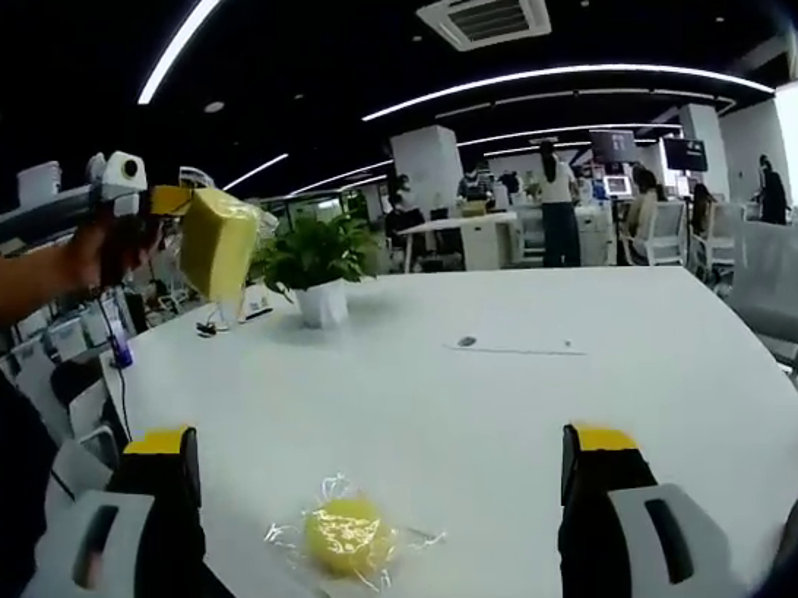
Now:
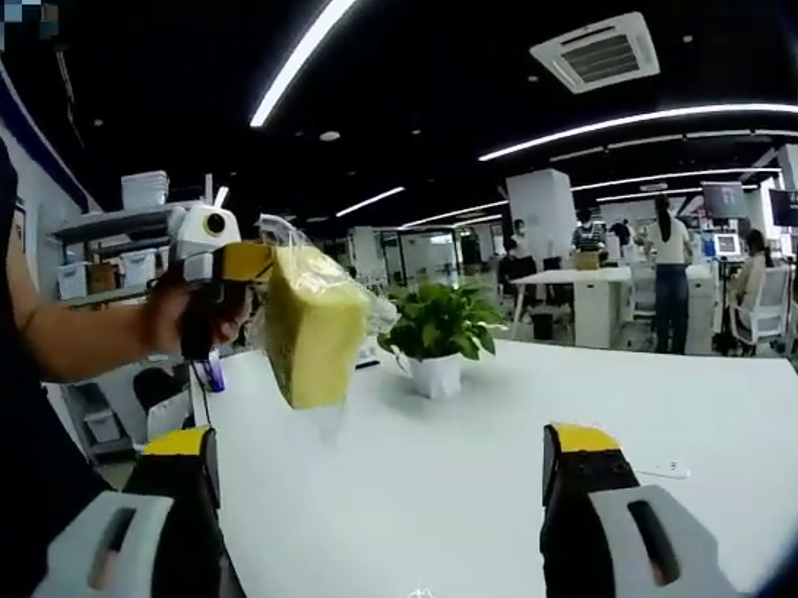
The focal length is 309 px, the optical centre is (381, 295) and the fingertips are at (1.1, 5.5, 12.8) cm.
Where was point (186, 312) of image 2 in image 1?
[103, 247]
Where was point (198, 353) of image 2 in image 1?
[113, 280]
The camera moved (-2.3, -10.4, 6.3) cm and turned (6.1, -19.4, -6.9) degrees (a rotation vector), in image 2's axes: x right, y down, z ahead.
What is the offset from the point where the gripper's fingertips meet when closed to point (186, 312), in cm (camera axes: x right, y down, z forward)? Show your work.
Same point in image 1: (103, 247)
Lens distortion: too large to triangulate
Depth ≈ 27.6 cm
Right of the camera ≈ -20.3 cm
Down from the camera ≈ 1.7 cm
Offset = (right, down, depth) - fingertips = (-20.3, 1.7, 27.6) - (1.1, 5.5, 12.8) = (-21.4, -3.8, 14.8) cm
Would the fingertips close on that exact spot? no
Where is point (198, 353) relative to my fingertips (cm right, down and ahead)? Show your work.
Same point in image 1: (113, 280)
Lens distortion: too large to triangulate
Depth ≈ 27.8 cm
Right of the camera ≈ -19.1 cm
Down from the camera ≈ 6.0 cm
Offset = (right, down, depth) - fingertips = (-19.1, 6.0, 27.8) - (1.1, 5.5, 12.8) = (-20.2, 0.5, 15.0) cm
Would the fingertips close on that exact spot? no
